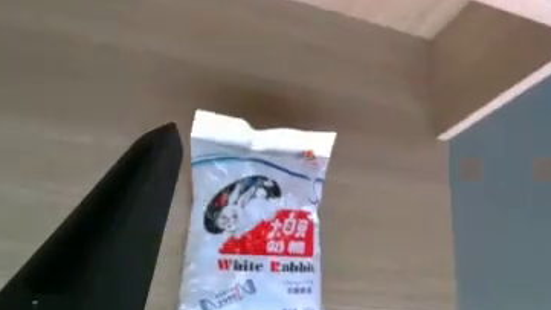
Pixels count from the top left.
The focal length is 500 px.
Estimate the camera's range to the spot at pixel <244, 153>. I need it in cm. Roughly is fine. Return JSON.
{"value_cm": 47}
Estimate the camera's range to the spot at pixel <464, 46>. I need it in cm. Roughly is fine. Return JSON.
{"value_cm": 59}
Estimate the camera's range to the spot at pixel <17, 133>. I need it in cm. Roughly is fine. Return JSON.
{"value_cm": 45}
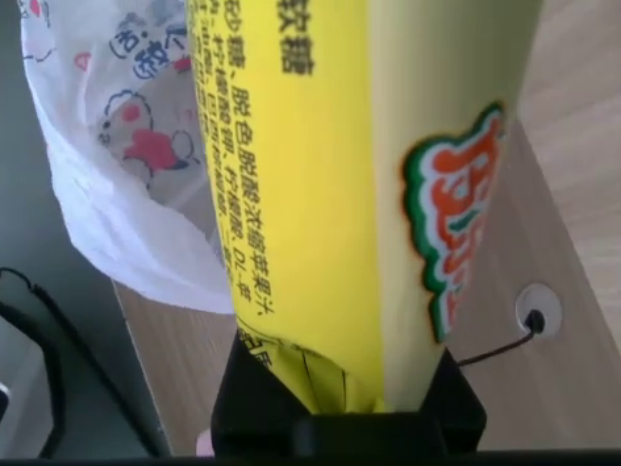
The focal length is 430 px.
Estimate the camera's range to the spot at pixel <88, 420>. I need it in cm. Roughly is fine. Return JSON.
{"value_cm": 91}
Estimate the camera's range to the spot at pixel <563, 340>. I need it in cm. Roughly is fine. Return JSON.
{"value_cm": 49}
Estimate the camera's range to the spot at pixel <174, 112>. I need it in cm. Roughly is fine. Return JSON.
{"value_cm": 38}
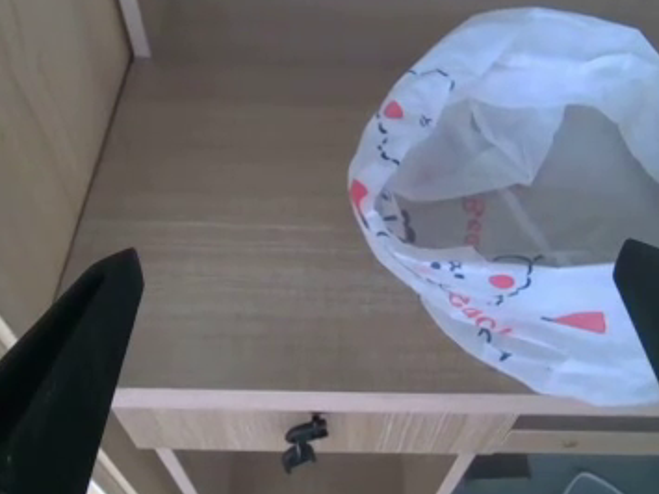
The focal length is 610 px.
Estimate the camera's range to the spot at pixel <169, 337>. I need it in cm. Roughly is fine. Return JSON.
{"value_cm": 39}
Estimate the camera's range to the spot at pixel <322, 132>. I need it in cm. Roughly is fine. Return JSON.
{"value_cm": 52}
Estimate the camera's range to the spot at pixel <203, 236>. I need it in cm. Roughly is fine. Return JSON.
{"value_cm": 45}
